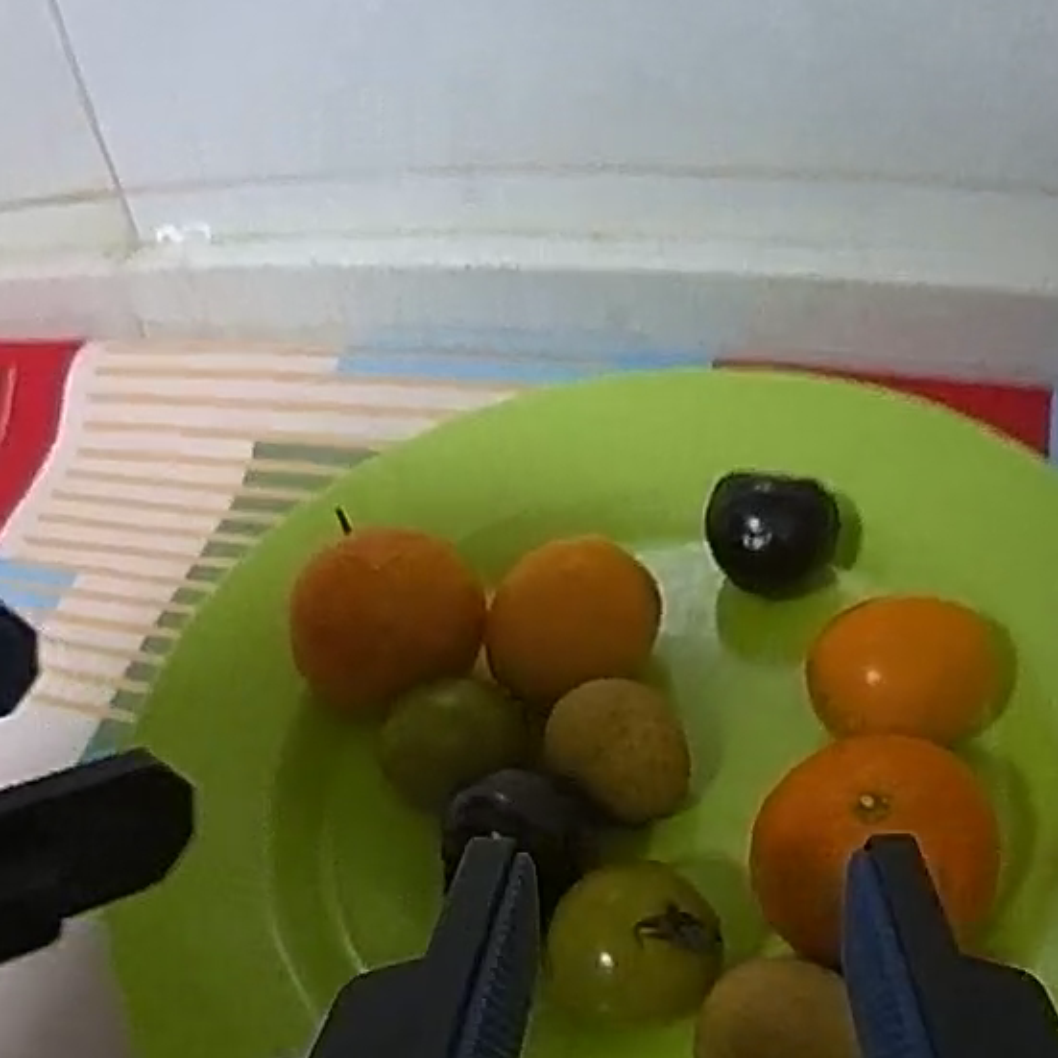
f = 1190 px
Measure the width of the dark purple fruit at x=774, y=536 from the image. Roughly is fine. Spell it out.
Twenty-eight millimetres
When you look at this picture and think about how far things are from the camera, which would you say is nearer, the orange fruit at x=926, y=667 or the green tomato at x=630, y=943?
The green tomato
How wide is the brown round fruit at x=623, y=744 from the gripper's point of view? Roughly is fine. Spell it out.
Twenty-nine millimetres
